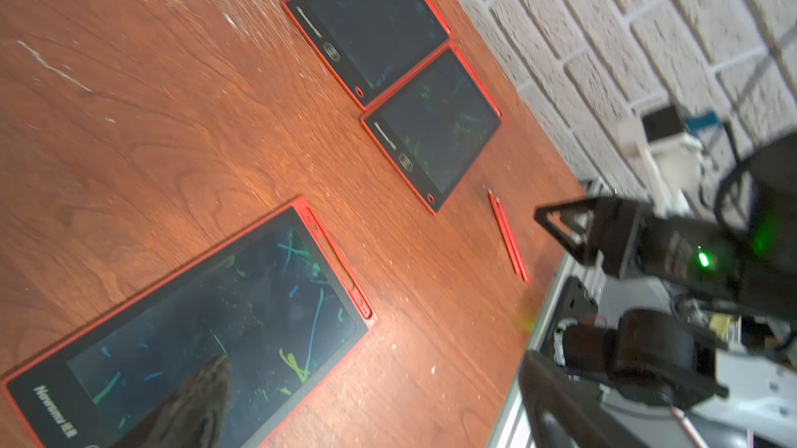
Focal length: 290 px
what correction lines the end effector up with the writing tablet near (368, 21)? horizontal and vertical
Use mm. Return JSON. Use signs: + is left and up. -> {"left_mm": 13, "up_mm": 103}
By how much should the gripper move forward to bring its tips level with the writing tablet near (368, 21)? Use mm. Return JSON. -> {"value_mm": 365}
